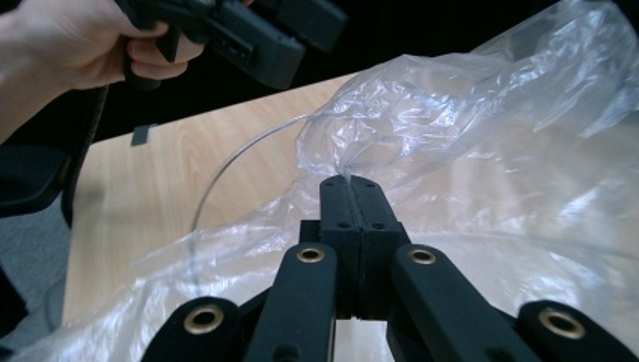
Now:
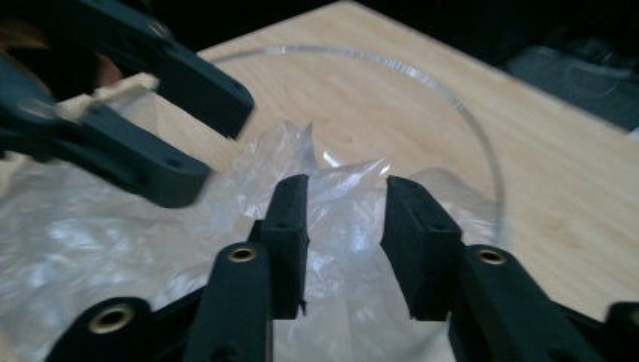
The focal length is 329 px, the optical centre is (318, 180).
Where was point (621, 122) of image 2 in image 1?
out of view
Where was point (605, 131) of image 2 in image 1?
out of view
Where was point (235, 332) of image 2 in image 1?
on the gripper
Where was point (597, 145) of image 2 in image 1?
out of view
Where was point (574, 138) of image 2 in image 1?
out of view
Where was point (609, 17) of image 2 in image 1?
out of view
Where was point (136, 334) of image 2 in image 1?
on the gripper
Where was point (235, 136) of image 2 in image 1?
moved
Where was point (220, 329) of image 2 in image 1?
on the gripper
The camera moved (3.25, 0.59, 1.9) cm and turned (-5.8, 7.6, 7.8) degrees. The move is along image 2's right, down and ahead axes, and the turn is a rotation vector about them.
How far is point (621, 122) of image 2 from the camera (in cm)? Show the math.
In image 1: out of view, so can't triangulate
Estimated depth ≈ 131.2 cm
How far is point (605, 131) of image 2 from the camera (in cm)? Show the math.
In image 1: out of view, so can't triangulate
Estimated depth ≈ 35.2 cm
